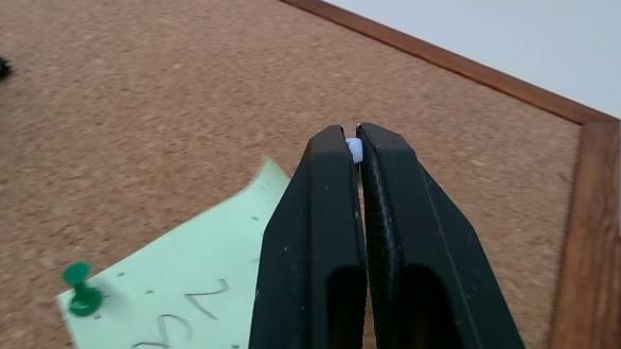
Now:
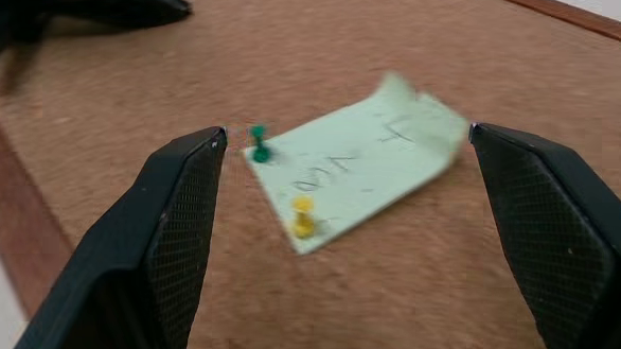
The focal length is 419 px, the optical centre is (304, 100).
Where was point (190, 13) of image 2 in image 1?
[10, 72]
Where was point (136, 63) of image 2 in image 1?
out of view
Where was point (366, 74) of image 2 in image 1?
[241, 155]
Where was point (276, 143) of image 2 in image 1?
[110, 277]
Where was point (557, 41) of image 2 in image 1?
[452, 99]
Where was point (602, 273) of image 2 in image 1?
on the gripper
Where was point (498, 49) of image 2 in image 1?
[393, 111]
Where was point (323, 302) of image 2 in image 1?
out of view
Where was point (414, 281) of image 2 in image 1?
out of view
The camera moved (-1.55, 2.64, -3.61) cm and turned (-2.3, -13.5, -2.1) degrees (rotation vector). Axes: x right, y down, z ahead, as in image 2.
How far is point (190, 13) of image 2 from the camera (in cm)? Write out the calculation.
In image 1: (10, 72)
Lens distortion: small
Corrected for the turn = (10, 72) rotated by (2.3, 13.5, 2.1) degrees = (139, 52)
Disparity in x = 139 - 190 = -51 px
Pixels from centre = 139 - 304 = -165 px
Depth = (focal length * move right - pixels from centre * move ahead) / disparity = (419 * (-1.55) - (-165) * (-3.61)) / (-51) = (-649.45 - 595.65) / (-51) = -1245.1 / (-51) = 24.4 cm
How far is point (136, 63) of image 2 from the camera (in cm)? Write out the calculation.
In image 1: out of view, so can't triangulate
Depth: about 20.5 cm
